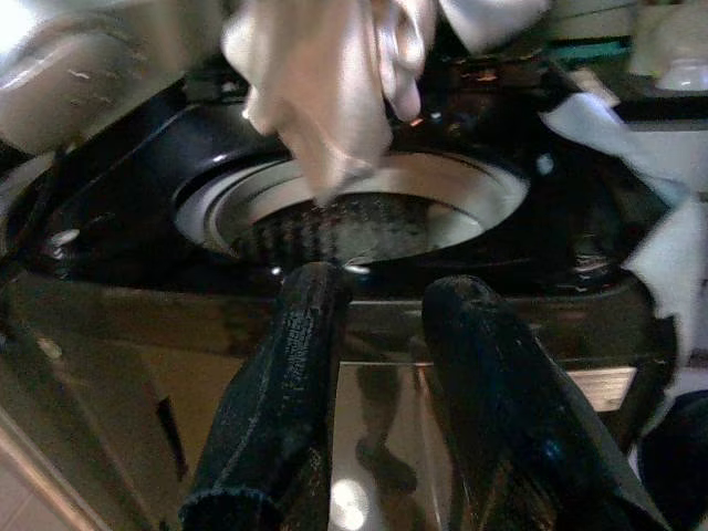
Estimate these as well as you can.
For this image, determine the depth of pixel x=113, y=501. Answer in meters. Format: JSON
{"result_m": 0.534}

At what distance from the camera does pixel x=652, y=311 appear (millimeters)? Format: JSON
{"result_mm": 290}

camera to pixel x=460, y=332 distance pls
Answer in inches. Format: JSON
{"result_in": 3.1}

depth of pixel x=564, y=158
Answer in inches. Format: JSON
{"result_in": 17.5}

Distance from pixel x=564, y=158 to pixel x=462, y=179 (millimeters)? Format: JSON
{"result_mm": 192}

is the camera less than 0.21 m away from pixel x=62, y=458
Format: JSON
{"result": false}

